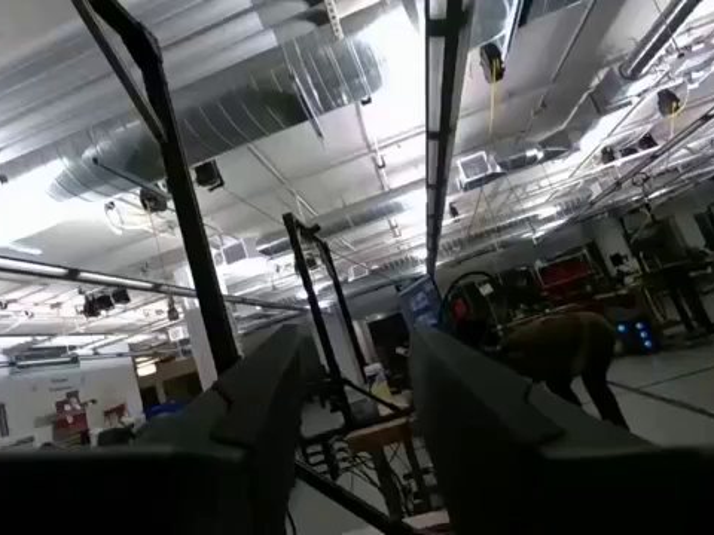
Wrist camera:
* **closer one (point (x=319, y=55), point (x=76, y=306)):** Point (x=319, y=55)
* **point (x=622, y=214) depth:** 5.59 meters
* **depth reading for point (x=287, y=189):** 4.07 meters
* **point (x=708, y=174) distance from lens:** 5.60 meters
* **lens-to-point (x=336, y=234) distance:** 4.94 meters
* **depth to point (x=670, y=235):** 5.52 meters
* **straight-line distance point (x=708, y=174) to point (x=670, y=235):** 0.82 meters
